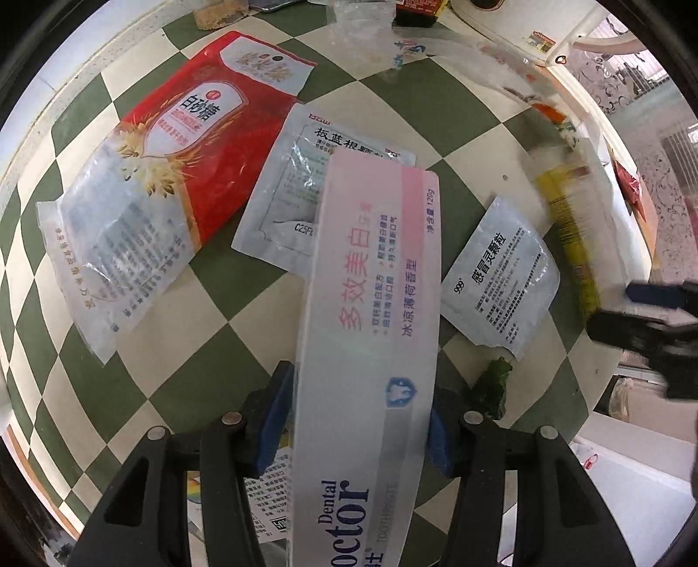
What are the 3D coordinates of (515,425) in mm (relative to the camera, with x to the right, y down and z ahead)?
(127, 100, 159)

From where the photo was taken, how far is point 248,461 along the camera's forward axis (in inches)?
2.40

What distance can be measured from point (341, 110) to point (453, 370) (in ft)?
0.619

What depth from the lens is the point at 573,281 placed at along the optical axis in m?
0.169

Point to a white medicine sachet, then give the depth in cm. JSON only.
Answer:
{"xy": [301, 174], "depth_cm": 13.9}

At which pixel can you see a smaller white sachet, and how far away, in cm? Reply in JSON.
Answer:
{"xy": [501, 279], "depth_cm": 15.5}

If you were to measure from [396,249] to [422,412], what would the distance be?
0.200 ft

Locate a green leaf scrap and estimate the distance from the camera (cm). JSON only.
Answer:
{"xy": [490, 385], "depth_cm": 14.3}

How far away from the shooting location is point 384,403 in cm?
8.7

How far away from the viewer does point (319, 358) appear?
8.6 centimetres

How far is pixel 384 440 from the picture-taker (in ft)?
0.277

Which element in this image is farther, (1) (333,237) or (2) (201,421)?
(2) (201,421)

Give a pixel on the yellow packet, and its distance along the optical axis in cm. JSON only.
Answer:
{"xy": [567, 230], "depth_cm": 15.5}

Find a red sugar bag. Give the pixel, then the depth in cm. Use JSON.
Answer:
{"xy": [174, 144], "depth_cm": 11.8}

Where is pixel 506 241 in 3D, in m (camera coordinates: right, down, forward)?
(0.106, -0.036, 0.156)

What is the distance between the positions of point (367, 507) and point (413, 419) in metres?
0.041

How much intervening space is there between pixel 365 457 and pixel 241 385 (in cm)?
8.8

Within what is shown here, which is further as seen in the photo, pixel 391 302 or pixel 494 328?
pixel 494 328

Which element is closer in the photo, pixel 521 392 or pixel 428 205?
pixel 428 205

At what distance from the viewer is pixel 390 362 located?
0.090m

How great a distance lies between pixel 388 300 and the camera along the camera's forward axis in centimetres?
9.3

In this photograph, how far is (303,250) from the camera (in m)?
0.139
